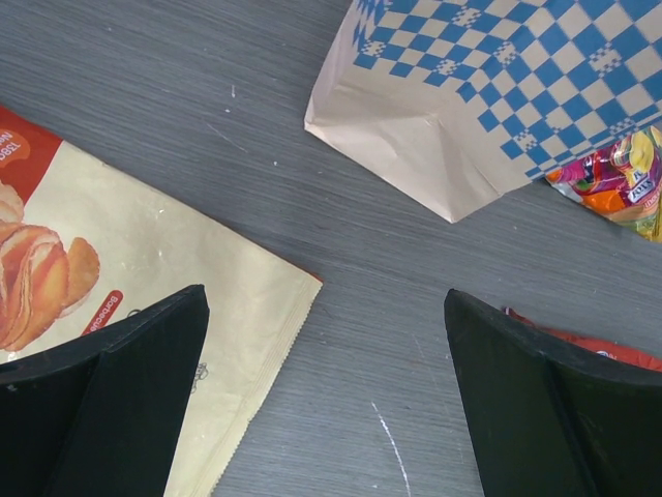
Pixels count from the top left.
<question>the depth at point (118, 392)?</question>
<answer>87 millimetres</answer>
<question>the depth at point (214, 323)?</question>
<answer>275 millimetres</answer>
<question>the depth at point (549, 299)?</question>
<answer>366 millimetres</answer>
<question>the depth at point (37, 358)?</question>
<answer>81 millimetres</answer>
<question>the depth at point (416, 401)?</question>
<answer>317 millimetres</answer>
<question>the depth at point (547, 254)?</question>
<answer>374 millimetres</answer>
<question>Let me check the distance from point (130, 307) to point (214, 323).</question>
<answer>54 millimetres</answer>
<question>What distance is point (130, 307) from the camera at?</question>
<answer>261 millimetres</answer>
